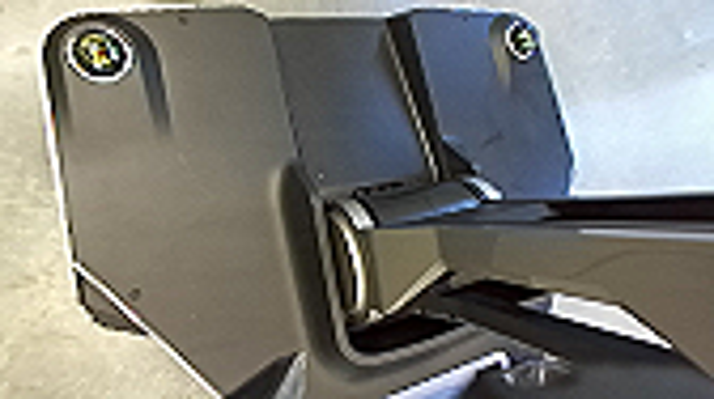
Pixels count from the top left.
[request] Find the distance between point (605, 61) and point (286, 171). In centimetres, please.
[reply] 108.8 centimetres
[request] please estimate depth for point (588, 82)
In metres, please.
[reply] 1.056 metres
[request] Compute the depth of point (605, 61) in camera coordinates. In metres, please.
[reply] 1.085 metres
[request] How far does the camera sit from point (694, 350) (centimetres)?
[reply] 15.2 centimetres
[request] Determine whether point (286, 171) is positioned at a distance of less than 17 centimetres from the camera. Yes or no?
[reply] no
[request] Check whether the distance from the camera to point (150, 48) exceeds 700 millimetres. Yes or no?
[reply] no
